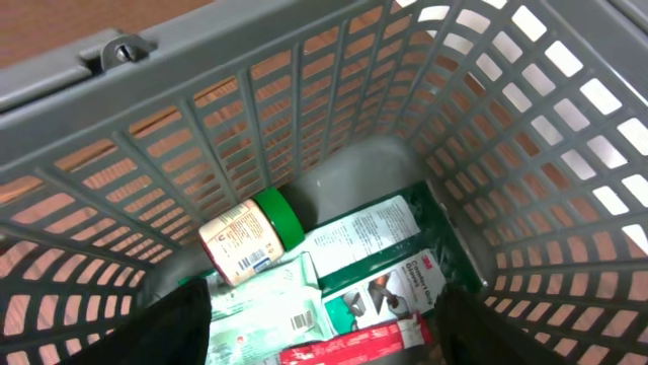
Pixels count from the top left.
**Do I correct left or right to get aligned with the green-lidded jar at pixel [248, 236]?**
Easy: left.

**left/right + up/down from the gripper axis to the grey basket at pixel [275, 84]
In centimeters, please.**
In the gripper's own frame, pointing the fingers straight at the grey basket at pixel [275, 84] calls for a shift of 3.2 cm to the left and 3.6 cm up.

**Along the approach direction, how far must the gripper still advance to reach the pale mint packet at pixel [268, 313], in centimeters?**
That'd be 15.1 cm.

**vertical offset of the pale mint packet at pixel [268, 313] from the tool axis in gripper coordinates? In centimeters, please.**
It's 17.3 cm down.

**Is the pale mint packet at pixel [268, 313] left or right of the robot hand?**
Left.

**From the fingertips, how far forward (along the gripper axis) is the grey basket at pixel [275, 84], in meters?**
Roughly 0.147 m.

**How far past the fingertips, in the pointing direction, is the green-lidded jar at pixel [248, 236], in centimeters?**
Approximately 17.4 cm.

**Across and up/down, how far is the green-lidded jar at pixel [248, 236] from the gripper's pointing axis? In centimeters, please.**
You'd move 7.0 cm to the left and 10.2 cm down.

